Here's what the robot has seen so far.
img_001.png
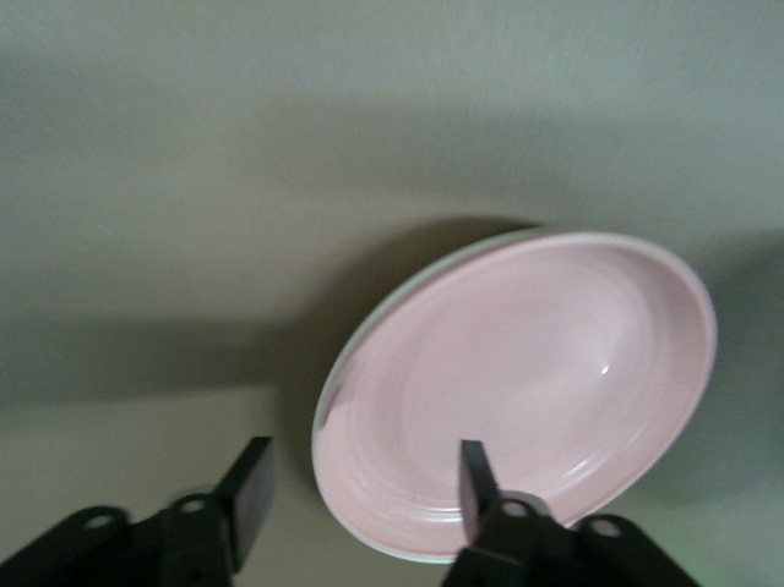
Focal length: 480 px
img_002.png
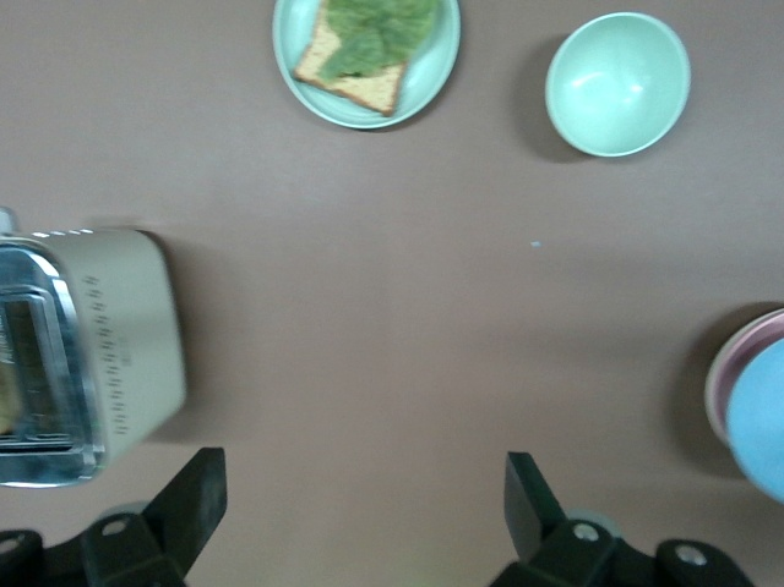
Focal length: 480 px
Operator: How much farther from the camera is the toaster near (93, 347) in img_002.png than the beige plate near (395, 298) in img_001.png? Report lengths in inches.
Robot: 10.7 in
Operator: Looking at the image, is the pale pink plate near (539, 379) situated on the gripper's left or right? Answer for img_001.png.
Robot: right
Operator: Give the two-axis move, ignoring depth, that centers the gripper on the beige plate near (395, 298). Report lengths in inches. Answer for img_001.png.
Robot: right by 0.4 in / up by 2.4 in
